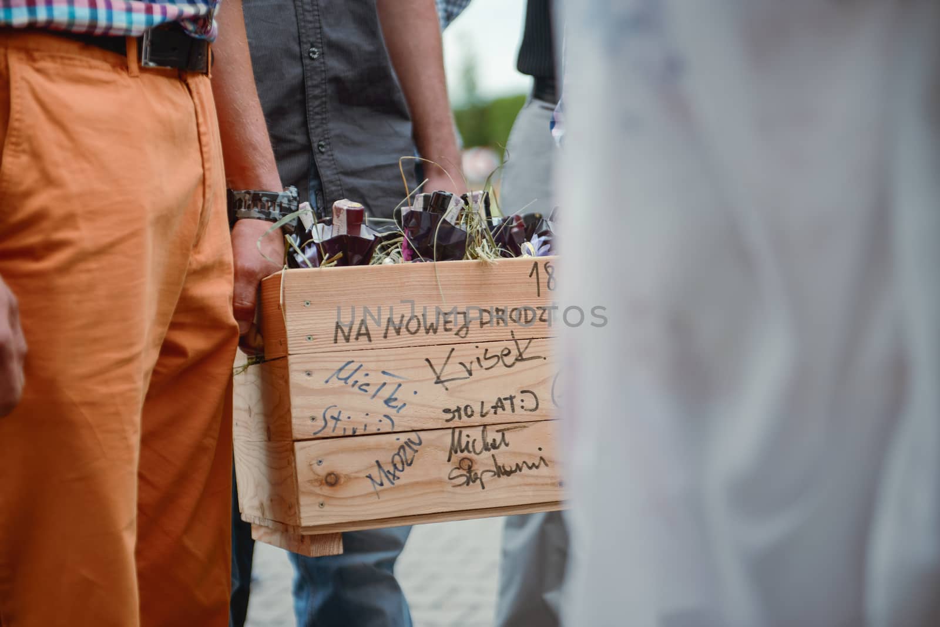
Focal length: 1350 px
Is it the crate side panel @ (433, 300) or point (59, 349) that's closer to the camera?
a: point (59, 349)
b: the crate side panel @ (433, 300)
a
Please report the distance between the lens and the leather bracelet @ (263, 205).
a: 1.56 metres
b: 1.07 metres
a
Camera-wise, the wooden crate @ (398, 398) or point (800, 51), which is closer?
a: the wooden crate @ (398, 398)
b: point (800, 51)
b
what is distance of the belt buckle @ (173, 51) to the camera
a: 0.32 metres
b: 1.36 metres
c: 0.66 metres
b
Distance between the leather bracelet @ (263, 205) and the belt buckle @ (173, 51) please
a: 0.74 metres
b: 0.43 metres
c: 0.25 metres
c
